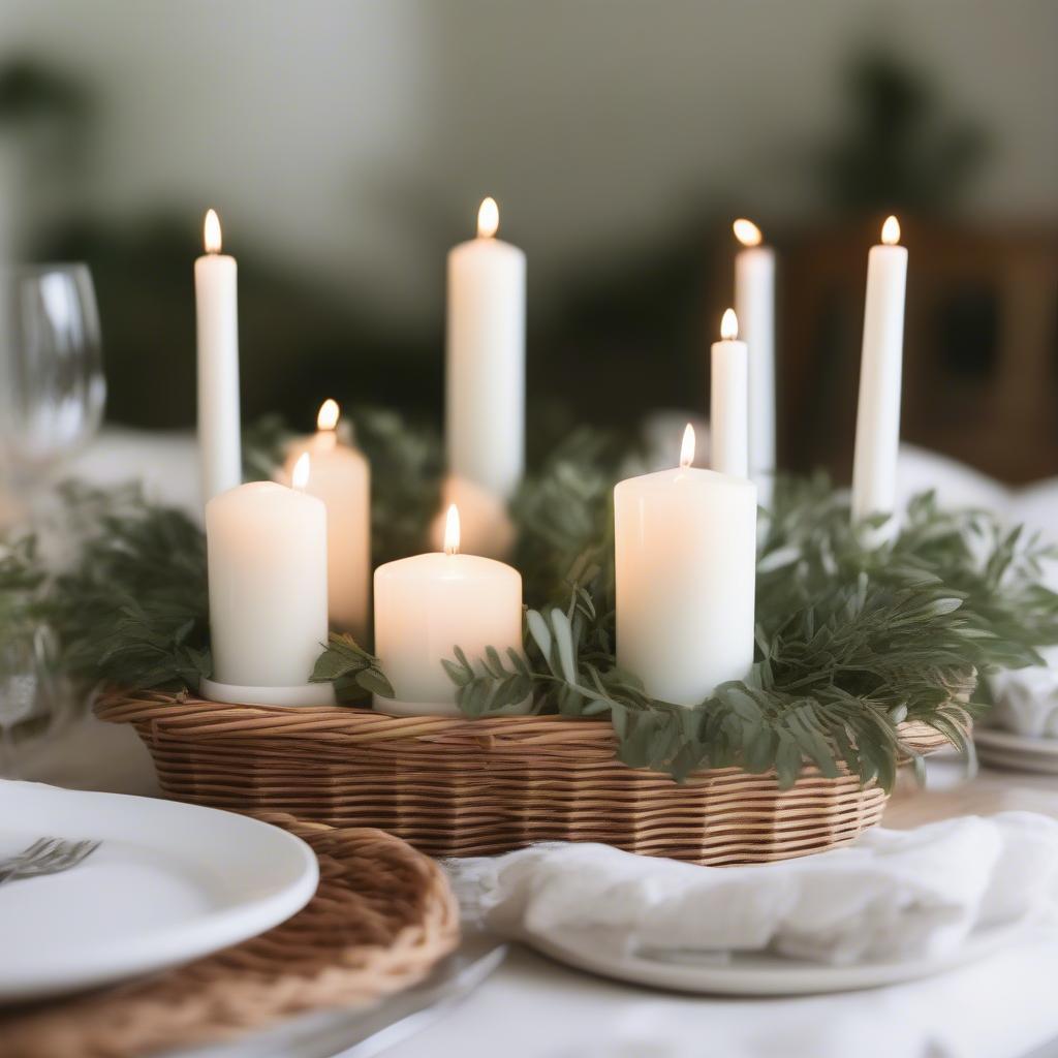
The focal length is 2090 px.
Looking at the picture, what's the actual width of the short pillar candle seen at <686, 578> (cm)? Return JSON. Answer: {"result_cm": 6.7}
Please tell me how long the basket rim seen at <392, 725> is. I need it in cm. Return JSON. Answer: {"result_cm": 42.2}
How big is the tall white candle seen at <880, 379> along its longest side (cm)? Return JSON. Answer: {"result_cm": 19.2}
